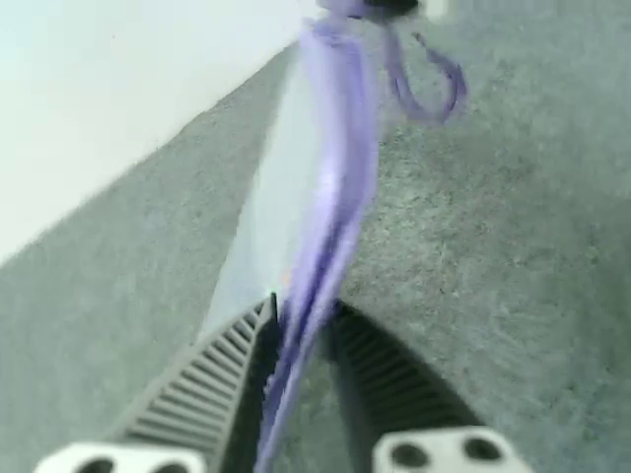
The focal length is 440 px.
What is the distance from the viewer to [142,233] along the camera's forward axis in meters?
0.415

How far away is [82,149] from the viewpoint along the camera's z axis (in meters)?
0.463

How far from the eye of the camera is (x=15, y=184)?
427mm

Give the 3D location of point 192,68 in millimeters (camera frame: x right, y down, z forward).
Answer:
(-143, -198, 527)

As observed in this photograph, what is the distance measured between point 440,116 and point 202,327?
0.918 ft

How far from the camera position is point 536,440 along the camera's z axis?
216 mm

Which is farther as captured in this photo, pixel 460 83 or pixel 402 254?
pixel 460 83

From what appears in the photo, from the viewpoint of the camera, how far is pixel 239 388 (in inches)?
3.60

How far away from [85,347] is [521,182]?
0.345 metres

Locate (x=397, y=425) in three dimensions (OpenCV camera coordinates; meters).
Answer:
(0.015, 0.035, 0.083)

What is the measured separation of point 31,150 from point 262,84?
0.269 meters

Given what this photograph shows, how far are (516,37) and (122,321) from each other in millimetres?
466

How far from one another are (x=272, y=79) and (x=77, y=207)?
0.900 ft

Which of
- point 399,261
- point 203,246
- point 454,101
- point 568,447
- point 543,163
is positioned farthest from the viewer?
point 454,101

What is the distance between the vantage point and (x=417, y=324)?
27.4cm

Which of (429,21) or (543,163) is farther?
(429,21)

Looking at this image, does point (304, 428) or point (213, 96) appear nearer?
point (304, 428)

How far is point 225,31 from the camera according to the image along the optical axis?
54.3 centimetres

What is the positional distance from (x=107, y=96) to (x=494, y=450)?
0.497m

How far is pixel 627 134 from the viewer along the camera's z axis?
13.11 inches

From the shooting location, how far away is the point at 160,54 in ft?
1.620

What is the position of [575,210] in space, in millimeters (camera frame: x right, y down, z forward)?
(175, -18, 300)

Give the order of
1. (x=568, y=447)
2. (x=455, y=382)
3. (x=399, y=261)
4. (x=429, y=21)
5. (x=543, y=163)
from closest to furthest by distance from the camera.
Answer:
(x=568, y=447)
(x=455, y=382)
(x=399, y=261)
(x=543, y=163)
(x=429, y=21)
